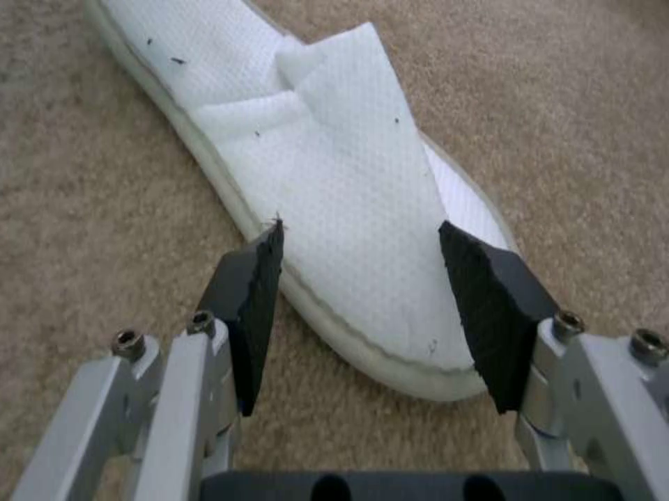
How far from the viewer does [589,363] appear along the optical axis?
6.5 centimetres

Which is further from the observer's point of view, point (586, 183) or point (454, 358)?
point (586, 183)

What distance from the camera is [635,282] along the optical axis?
208 millimetres

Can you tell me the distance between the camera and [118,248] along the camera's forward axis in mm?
144

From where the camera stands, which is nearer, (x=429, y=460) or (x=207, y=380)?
(x=207, y=380)

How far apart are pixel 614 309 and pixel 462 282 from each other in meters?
0.143

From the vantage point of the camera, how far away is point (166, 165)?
0.169 meters

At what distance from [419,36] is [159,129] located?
21.5cm

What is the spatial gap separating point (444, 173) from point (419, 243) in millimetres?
62

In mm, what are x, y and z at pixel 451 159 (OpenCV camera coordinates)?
(75, -44, 219)

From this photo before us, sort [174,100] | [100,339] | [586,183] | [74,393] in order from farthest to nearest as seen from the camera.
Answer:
[586,183], [174,100], [100,339], [74,393]

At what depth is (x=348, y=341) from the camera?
13.8 cm

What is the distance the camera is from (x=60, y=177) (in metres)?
0.153

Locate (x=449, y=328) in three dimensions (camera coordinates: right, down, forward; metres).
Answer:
(0.046, 0.023, 0.136)

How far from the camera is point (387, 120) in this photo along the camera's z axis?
0.514 ft

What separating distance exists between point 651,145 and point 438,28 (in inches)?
7.82

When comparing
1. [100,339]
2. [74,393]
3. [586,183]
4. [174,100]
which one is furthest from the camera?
[586,183]

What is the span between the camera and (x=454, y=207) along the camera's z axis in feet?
0.572

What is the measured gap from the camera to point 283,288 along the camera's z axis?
5.71 inches

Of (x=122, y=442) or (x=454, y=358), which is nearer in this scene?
(x=122, y=442)

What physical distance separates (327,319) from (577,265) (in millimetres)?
163

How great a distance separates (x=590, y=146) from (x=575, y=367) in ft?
0.873

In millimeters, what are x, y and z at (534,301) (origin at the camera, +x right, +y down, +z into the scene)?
(51, 10, 86)
